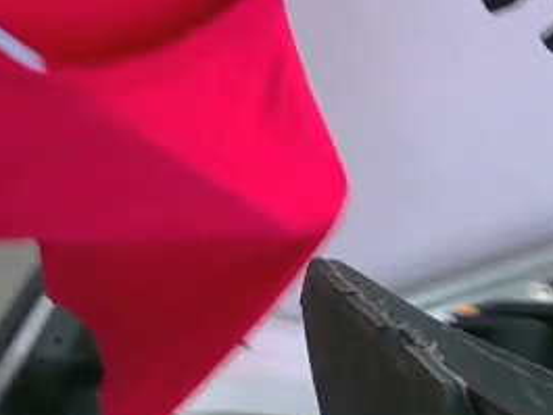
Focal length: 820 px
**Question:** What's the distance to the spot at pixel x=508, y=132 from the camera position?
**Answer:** about 30.5 inches

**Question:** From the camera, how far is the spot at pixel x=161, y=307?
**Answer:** about 17.4 inches

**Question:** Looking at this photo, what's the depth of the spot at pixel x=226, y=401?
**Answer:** about 21.6 inches

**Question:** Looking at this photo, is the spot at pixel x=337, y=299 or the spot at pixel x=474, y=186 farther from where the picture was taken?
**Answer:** the spot at pixel x=474, y=186

